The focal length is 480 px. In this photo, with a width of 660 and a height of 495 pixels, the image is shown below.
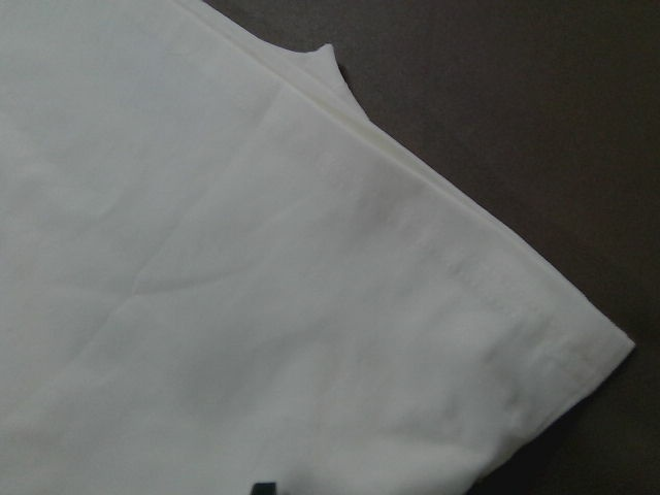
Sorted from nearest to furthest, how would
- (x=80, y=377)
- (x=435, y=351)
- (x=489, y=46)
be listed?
(x=435, y=351) → (x=489, y=46) → (x=80, y=377)

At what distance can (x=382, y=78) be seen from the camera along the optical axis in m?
0.193

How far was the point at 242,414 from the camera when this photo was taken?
6.94 inches

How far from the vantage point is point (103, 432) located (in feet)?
0.628

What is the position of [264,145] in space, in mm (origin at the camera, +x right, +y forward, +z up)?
(-28, 201, 42)

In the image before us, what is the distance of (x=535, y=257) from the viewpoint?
0.157 metres

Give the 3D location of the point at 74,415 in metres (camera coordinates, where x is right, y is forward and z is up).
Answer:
(-0.106, 0.197, -0.070)

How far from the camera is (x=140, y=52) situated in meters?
0.238

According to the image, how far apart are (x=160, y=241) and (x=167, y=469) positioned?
0.301 ft

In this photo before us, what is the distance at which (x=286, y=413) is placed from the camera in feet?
0.561

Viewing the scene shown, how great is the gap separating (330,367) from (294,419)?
0.87 inches

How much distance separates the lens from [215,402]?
18.1 cm

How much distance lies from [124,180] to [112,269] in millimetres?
42

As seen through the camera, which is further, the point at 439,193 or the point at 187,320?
the point at 187,320

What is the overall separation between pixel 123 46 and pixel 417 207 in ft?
0.581

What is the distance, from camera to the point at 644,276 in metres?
0.146

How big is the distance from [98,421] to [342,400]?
0.342 ft

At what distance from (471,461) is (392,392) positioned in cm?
3.2

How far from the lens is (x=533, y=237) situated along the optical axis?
160 mm

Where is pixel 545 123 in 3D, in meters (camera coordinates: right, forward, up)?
(0.075, 0.167, 0.043)

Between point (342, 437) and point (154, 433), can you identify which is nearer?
point (342, 437)

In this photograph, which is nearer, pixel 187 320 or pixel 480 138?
pixel 480 138

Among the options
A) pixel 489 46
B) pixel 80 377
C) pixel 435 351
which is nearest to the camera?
pixel 435 351
